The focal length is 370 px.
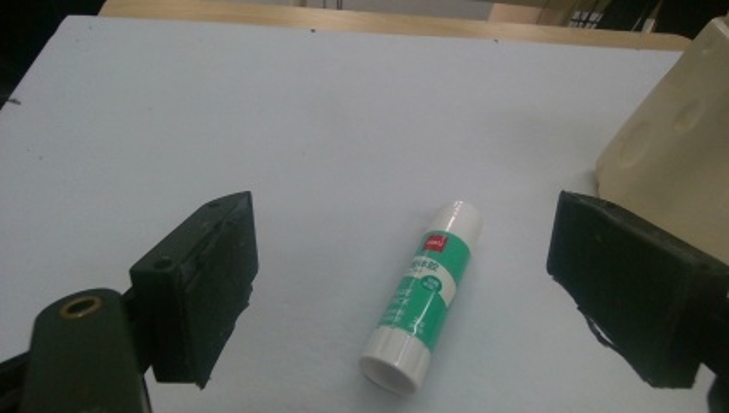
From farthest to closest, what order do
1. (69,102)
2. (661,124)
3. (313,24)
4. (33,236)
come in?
(313,24)
(69,102)
(661,124)
(33,236)

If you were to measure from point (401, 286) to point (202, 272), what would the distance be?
0.345ft

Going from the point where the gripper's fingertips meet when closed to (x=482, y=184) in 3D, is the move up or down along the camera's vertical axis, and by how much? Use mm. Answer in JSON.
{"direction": "up", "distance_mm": 20}

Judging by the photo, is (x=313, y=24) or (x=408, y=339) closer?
(x=408, y=339)

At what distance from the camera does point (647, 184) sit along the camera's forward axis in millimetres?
202

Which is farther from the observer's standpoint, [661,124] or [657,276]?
[661,124]

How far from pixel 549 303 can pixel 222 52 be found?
29.8 cm

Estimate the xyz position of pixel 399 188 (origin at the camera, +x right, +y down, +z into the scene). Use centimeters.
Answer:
(2.3, -1.1, 23.0)

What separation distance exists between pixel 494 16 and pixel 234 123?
7.447ft

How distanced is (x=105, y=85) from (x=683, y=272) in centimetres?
31.4

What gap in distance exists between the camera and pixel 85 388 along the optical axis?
4.7 centimetres

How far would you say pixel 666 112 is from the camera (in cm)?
19.9

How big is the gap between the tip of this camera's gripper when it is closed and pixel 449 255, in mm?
67

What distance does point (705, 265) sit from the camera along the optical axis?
0.06 metres

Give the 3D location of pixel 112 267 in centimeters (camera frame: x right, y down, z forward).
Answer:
(-11.3, 2.8, 16.7)

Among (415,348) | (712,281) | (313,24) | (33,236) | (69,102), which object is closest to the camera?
(712,281)

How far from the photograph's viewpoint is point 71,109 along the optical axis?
0.23 m

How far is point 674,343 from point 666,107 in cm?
19.0

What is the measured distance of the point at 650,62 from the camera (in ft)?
1.43

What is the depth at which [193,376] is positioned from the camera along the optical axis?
0.07 m

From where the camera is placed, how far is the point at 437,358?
0.16 metres

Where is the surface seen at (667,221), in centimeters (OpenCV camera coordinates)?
(16.5, 0.8, 19.9)

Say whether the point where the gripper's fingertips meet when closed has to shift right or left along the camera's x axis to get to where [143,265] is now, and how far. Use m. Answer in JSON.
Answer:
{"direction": "left", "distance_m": 0.049}

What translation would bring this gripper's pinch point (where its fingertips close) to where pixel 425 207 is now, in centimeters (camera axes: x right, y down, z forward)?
(2.7, -0.6, 11.0)

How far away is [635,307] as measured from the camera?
0.240ft

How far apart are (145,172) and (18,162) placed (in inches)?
2.52

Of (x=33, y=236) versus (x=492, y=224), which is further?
(x=492, y=224)
